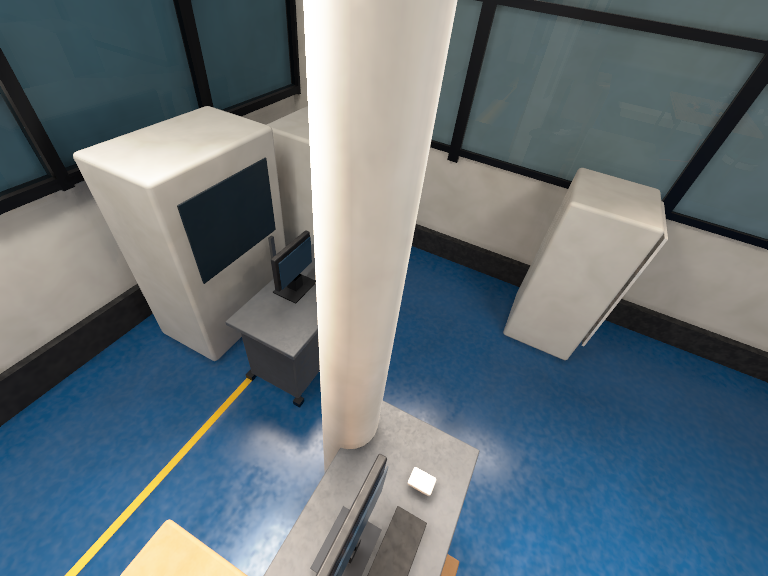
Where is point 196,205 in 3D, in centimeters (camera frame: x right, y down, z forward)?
(-111.5, -49.0, 221.0)

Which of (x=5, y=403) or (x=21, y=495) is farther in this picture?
(x=5, y=403)

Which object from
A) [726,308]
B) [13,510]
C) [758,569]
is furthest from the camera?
[726,308]

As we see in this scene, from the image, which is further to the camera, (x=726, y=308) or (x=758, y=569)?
(x=726, y=308)

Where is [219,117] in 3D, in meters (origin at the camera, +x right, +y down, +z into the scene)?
(-1.135, -1.177, 2.566)

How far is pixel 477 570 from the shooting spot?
2197 millimetres

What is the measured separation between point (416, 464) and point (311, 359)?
1.160 meters

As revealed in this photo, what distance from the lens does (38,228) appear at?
91.40 inches

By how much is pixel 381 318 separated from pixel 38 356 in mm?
2750

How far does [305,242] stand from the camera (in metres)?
2.540

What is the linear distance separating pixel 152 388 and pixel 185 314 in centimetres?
66.4

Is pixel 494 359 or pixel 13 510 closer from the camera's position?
pixel 13 510

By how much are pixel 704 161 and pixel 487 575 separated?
10.372ft

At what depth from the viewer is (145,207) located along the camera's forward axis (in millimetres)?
2028

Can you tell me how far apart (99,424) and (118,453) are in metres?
0.290

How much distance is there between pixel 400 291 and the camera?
121.0 cm

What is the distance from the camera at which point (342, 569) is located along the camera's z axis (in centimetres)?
133.1

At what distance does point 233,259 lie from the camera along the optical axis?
8.848ft

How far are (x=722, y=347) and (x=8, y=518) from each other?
5491 mm

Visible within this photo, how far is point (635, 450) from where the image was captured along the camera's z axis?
282.5 centimetres

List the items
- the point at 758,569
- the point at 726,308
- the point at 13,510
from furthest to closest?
1. the point at 726,308
2. the point at 758,569
3. the point at 13,510

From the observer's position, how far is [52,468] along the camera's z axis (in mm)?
2363

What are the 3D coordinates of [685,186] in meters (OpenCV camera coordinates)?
(2.301, -0.775, 2.837)
